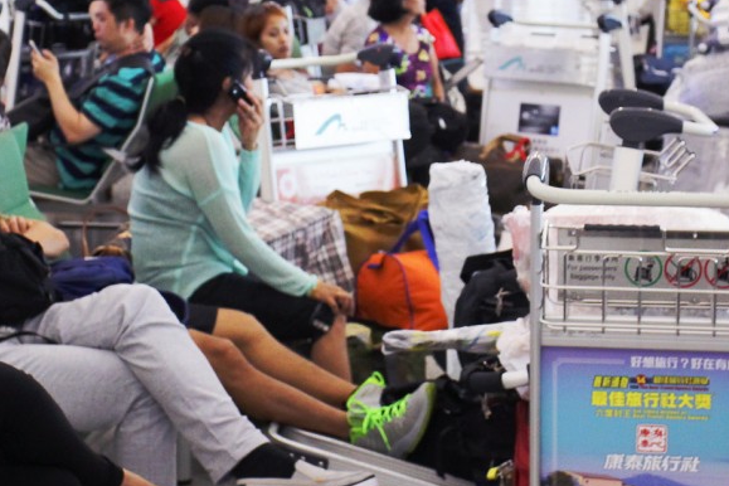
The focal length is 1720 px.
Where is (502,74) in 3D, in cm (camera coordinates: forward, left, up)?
(726, -58, 71)

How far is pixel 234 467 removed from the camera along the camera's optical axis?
3570 millimetres

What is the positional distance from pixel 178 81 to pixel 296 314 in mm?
680

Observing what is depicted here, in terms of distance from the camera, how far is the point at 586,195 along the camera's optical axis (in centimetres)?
276

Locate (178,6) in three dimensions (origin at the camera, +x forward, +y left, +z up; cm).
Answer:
(950, 104, 132)

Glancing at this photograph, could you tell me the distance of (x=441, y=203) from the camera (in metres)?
4.55

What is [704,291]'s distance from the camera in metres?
2.73

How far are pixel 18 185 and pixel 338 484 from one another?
5.26 ft

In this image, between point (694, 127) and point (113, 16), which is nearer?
point (694, 127)

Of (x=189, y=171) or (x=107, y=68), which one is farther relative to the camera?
(x=107, y=68)

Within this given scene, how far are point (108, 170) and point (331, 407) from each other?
212 centimetres

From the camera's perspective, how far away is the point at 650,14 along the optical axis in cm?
1125

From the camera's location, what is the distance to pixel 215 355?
3884mm

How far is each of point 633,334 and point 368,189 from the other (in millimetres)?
3007

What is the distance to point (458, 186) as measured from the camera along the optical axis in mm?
4566

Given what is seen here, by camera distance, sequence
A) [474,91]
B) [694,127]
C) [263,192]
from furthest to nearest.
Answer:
[474,91] > [263,192] > [694,127]

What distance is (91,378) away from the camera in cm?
345

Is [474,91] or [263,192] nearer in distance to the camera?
[263,192]

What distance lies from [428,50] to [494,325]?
385 cm

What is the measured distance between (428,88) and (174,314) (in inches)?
148

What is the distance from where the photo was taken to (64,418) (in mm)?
3011

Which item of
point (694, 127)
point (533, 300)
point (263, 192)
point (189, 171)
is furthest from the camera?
point (263, 192)

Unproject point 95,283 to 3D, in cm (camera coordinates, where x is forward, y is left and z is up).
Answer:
(394, 62, -9)
